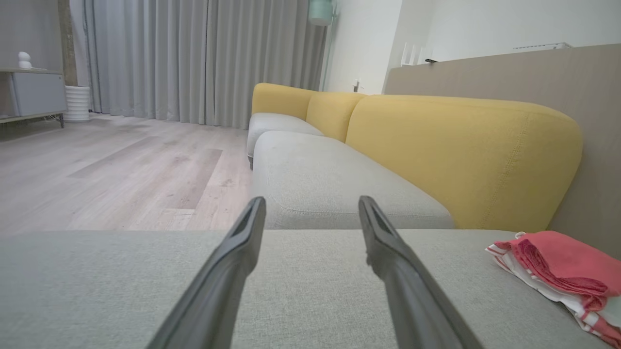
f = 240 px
- What's the z-distance of the spot at (157,163) from the camera? Roughly is fine.
- 1.6 m
- Is the spot at (141,16) further away from the camera than the spot at (521,225)?
- Yes
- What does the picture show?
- A living room with a grey and yellow sofa, a light wood-look floor, long grey curtains and a low cabinet, seen past two dark gripper fingers.
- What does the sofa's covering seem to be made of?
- It seems to be made of woven fabric.
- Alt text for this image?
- A gripper over a grey seat, with a yellow-backed sofa and a folded red and white cloth nearby.
- How far from the camera would you say the yellow upholstered backrest at (461,154) is? Roughly is fine.
- 0.7 m
